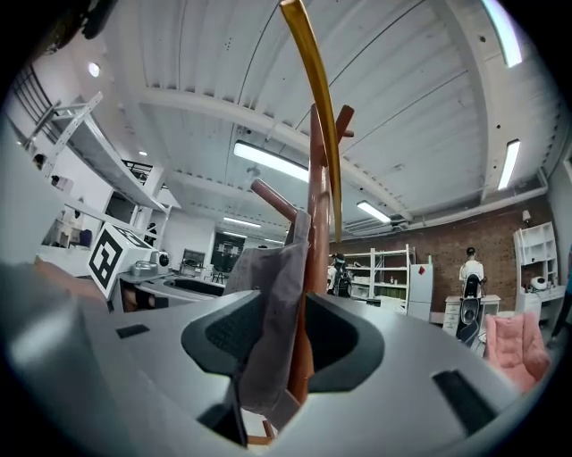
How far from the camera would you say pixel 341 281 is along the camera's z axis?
2006mm

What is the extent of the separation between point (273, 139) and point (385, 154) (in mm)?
1549

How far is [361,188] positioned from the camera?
2.337 m

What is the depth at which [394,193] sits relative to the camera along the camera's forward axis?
7.308 feet

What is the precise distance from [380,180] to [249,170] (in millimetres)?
2160

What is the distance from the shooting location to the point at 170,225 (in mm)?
4420

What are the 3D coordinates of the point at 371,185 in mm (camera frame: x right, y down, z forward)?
(1417, -685, 1968)

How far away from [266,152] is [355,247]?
4233 mm

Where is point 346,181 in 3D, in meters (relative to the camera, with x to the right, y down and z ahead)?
(1.074, -0.796, 2.212)

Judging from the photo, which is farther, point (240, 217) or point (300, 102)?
point (240, 217)

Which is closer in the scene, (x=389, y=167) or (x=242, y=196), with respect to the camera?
(x=389, y=167)

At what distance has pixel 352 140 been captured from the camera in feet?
4.681

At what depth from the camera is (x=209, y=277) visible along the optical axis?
5108mm

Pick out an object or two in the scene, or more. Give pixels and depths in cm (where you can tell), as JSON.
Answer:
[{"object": "cloth", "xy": [273, 311]}, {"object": "pole", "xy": [318, 195], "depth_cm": 18.0}]

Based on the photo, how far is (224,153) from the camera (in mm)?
1931

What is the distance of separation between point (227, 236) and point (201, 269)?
172.1 centimetres

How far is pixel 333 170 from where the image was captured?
148mm

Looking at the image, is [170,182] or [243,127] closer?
[243,127]
